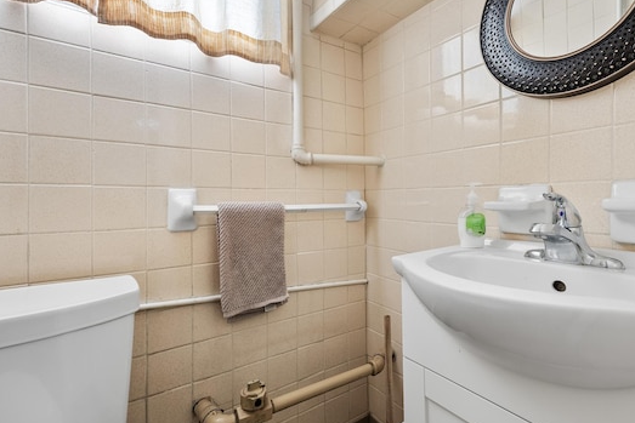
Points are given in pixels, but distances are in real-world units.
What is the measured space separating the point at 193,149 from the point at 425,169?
737mm

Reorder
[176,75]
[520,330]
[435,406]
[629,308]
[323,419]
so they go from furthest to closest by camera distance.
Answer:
[323,419], [176,75], [435,406], [520,330], [629,308]

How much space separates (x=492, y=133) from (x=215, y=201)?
839 mm

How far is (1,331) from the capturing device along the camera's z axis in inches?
22.0

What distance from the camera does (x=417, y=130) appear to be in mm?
1048

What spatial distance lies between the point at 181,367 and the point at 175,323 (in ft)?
0.44

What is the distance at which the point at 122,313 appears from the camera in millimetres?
687

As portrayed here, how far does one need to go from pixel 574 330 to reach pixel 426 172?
72 centimetres

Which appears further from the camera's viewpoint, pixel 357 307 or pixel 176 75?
pixel 357 307

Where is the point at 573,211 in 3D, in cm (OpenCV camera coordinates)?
(51, 0, 59)

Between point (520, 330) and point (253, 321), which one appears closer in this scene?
point (520, 330)

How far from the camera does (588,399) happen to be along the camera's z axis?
395mm

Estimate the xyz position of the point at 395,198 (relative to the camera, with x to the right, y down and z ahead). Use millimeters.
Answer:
(294, -52, 1146)

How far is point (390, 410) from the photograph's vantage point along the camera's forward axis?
1121 mm

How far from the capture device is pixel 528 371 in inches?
16.9

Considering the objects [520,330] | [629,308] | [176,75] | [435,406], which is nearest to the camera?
[629,308]

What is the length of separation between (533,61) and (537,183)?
30 cm

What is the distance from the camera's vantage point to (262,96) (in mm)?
1071

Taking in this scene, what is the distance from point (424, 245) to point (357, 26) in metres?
0.84

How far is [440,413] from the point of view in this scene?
1.98 feet

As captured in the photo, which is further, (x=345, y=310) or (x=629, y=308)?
(x=345, y=310)

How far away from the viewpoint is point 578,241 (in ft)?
1.90

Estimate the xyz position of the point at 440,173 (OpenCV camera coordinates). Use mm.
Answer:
(396, -122, 972)
